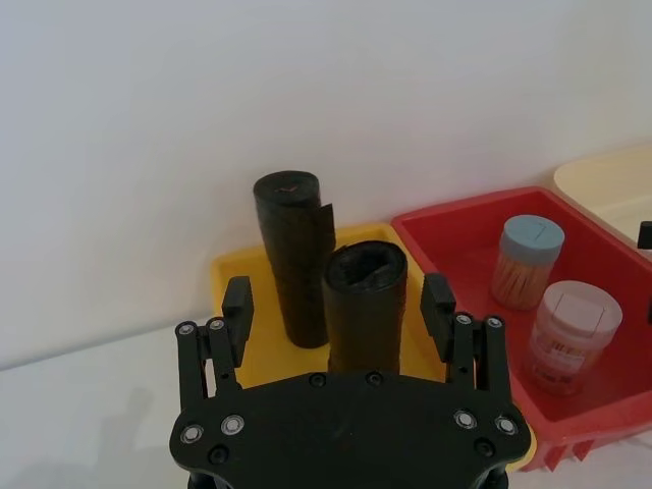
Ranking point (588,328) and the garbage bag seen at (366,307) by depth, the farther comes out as point (588,328).
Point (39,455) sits 11 in from the camera.
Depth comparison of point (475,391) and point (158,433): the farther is point (158,433).
